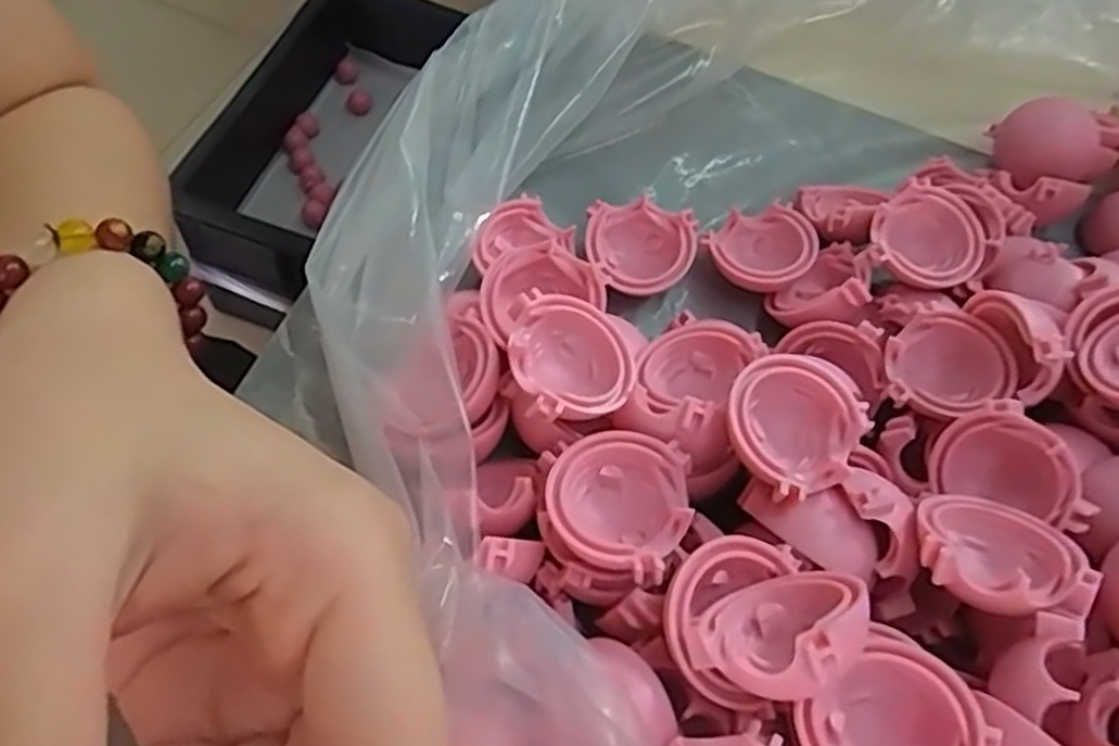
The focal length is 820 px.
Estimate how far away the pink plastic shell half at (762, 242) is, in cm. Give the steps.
Edges: (705, 243), (819, 243)
True span ≈ 3.3 cm
Apparent span = 819 - 705 = 114 px
Distance = focal length × true span / apparent span = 820 × 3.3 / 114 = 23.7 cm
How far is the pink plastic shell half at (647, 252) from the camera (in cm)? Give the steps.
Edges: (584, 246), (697, 246)
True span ≈ 3.1 cm
Apparent span = 697 - 584 = 113 px
Distance = focal length × true span / apparent span = 820 × 3.1 / 113 = 22.5 cm
